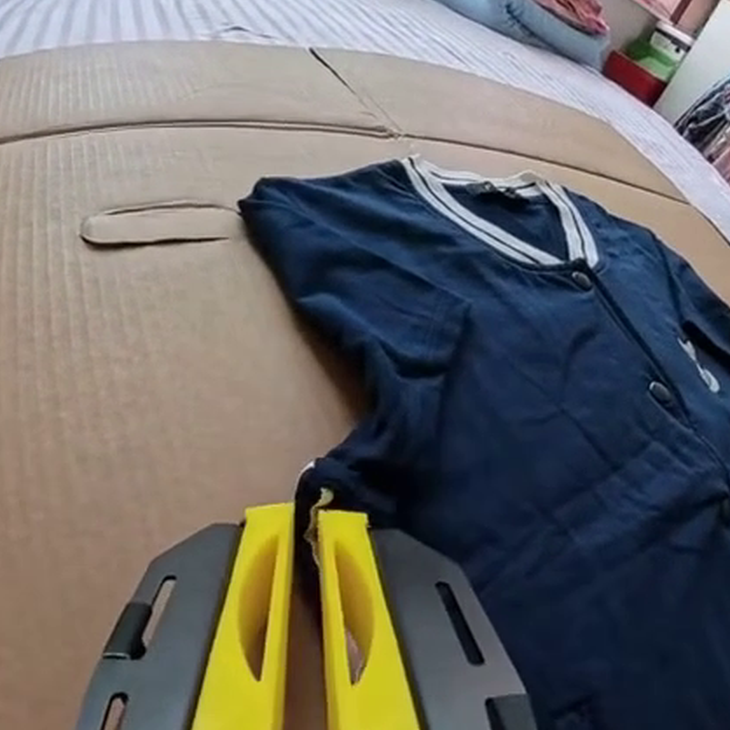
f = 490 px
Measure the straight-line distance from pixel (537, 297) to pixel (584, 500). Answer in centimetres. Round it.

It's about 19cm.

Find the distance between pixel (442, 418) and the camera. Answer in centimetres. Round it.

Around 31cm.

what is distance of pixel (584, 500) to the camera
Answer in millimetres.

Depth: 303mm.

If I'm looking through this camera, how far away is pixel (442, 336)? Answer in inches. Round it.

14in or so.

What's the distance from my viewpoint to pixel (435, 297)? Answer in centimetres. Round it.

Estimated at 37cm.

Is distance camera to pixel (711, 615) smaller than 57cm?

yes

